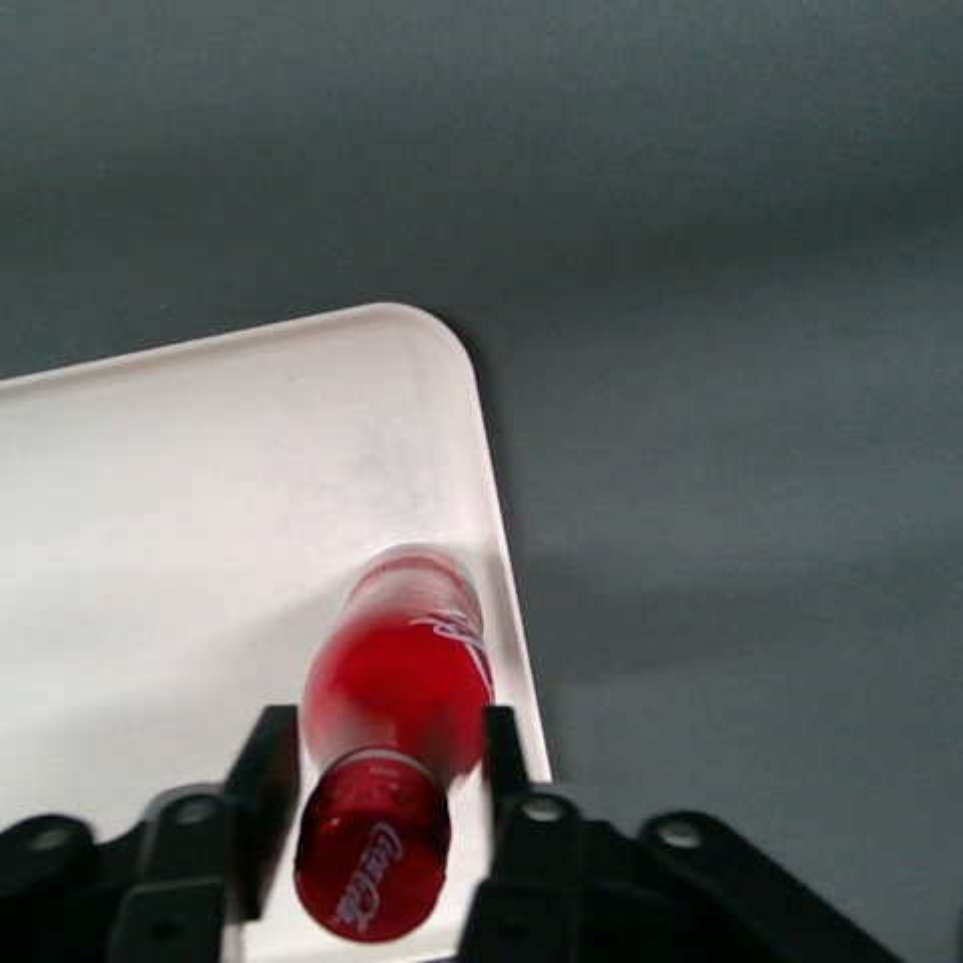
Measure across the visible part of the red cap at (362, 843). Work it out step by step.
True span ~ 2.5 cm
Edge pixels: (301, 833), (444, 858)
Apparent span = sqrt((444 - 301)**2 + (858 - 833)**2) = 145 px
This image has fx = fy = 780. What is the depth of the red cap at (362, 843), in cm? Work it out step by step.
Depth = focal length * true span / apparent span = 780 * 2.5 / 145 = 13.4 cm
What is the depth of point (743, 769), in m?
0.320
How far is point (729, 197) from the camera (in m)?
0.298
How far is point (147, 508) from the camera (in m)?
0.309
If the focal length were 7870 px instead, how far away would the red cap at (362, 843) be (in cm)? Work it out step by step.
Depth = focal length * true span / apparent span = 7870 * 2.5 / 145 = 135.7 cm
